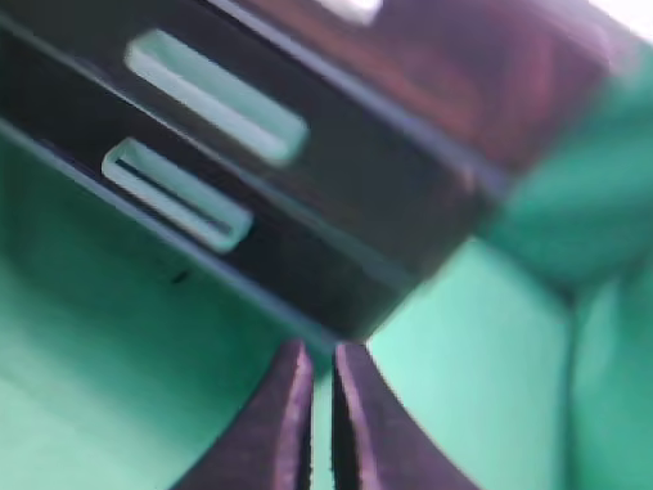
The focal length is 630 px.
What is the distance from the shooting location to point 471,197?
1.140 ft

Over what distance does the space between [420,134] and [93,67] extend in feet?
0.675

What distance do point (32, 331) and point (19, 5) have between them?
19.6cm

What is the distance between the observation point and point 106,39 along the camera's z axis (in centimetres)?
36.4

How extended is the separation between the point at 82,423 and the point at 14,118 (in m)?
0.221

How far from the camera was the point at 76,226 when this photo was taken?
1.420 ft

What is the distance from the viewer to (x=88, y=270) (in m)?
0.417

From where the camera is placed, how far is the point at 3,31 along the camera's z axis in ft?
1.306

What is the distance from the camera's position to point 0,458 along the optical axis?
331mm

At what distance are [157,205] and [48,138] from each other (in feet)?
0.358

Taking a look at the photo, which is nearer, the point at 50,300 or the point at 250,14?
the point at 250,14

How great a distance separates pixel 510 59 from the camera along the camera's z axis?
0.300m

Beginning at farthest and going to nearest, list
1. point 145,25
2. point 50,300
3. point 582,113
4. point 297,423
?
point 50,300 → point 145,25 → point 582,113 → point 297,423

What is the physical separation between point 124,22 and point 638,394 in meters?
0.469

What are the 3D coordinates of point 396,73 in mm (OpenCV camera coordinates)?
(35, -85, 310)

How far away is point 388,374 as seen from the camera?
495 mm

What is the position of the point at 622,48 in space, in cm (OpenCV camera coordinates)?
(13.9, -9.2, 29.2)

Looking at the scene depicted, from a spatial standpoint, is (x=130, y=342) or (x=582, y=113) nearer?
(x=582, y=113)

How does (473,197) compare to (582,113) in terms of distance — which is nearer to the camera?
(582,113)

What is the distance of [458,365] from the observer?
0.538m

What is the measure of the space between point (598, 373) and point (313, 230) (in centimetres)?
32.4

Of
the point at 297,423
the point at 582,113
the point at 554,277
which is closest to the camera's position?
the point at 297,423

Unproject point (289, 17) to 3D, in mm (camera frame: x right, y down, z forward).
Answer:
(-18, -114, 309)
